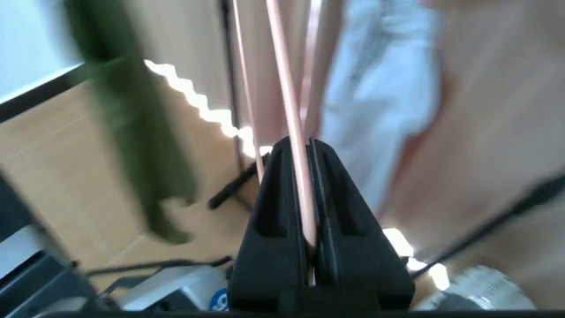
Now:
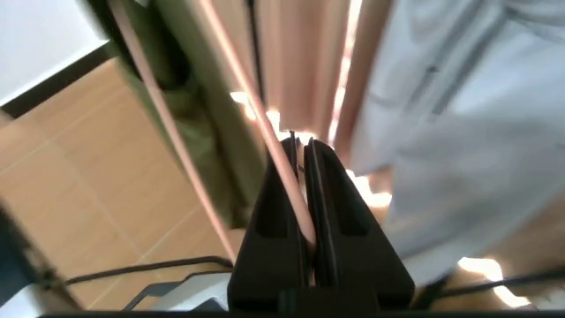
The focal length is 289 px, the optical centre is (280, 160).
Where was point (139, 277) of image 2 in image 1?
[108, 278]
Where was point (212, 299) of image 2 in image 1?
[179, 289]
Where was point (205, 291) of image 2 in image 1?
[172, 283]
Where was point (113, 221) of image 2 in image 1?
[86, 224]
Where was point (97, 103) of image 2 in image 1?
[80, 115]
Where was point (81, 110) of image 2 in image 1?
[63, 121]
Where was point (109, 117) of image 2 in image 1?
[90, 128]
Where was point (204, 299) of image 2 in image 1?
[171, 290]
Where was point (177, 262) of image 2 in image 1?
[147, 264]
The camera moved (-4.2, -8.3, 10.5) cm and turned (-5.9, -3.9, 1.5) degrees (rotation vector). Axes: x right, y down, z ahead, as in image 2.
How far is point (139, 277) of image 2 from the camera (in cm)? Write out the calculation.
Same point in image 1: (108, 278)
Lens distortion: small
Corrected for the turn = (108, 278) rotated by (5.9, 3.9, -1.5) degrees = (142, 245)
Shift in y = 245 - 277 = -32 px
Pixels from centre = 245 - 160 = 85 px
Depth = (focal length × move down - pixels from centre × move ahead) / shift = (289 × (-8.3) - 85 × 10.5) / (-32) = (-2398.7 - 892.5) / (-32) = -3291.2 / (-32) = 102.8 cm
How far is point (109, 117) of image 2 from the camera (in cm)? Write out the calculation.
Same point in image 1: (90, 128)
Lens distortion: small
Corrected for the turn = (90, 128) rotated by (5.9, 3.9, -1.5) degrees = (113, 104)
Shift in y = 104 - 117 = -13 px
Pixels from centre = 104 - 160 = -56 px
Depth = (focal length × move down - pixels from centre × move ahead) / shift = (289 × (-8.3) - (-56) × 10.5) / (-13) = (-2398.7 - (-588)) / (-13) = -1810.7 / (-13) = 139.3 cm
